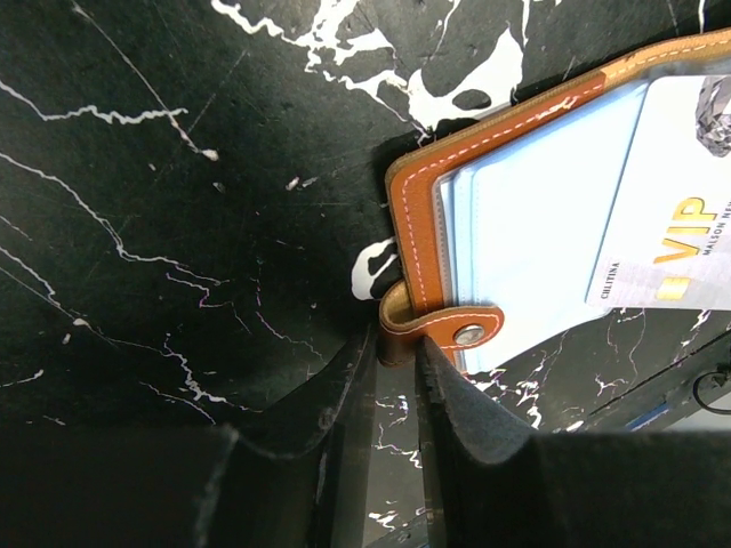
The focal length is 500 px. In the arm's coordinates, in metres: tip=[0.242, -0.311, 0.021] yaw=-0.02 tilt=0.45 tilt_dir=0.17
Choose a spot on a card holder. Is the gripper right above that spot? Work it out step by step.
Card holder: pixel (418, 311)
Where the gripper would land: (393, 337)
Error right in the picture ~ 0.008 m
Error up in the picture ~ 0.011 m
Picture right, in the arm's axes = (cos(yaw), sin(yaw)) = (cos(-0.02), sin(-0.02)) = (1.000, -0.020)
Picture up, in the arm's axes = (-sin(yaw), cos(yaw)) = (0.020, 1.000)
Move = error right * picture right + error up * picture up = 0.008 * (1.000, -0.020) + 0.011 * (0.020, 1.000) = (0.008, 0.011) m
Target = tip + move = (0.242, -0.311) + (0.008, 0.011) = (0.250, -0.300) m
Distance to move = sqrt(0.008**2 + 0.011**2) = 0.014 m
Lined up (within 0.02 m)? 0.014 < 0.02, so yes
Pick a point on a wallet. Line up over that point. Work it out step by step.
Wallet: pixel (432, 176)
Where the gripper would land: (393, 337)
Error right in the picture ~ 0.010 m
Error up in the picture ~ 0.056 m
Picture right, in the arm's axes = (cos(yaw), sin(yaw)) = (cos(-0.02), sin(-0.02)) = (1.000, -0.020)
Picture up, in the arm's axes = (-sin(yaw), cos(yaw)) = (0.020, 1.000)
Move = error right * picture right + error up * picture up = 0.010 * (1.000, -0.020) + 0.056 * (0.020, 1.000) = (0.011, 0.056) m
Target = tip + move = (0.242, -0.311) + (0.011, 0.056) = (0.253, -0.255) m
Distance to move = sqrt(0.011**2 + 0.056**2) = 0.057 m
Lined up before the move (within 0.02 m)? 0.057 >= 0.02, so no
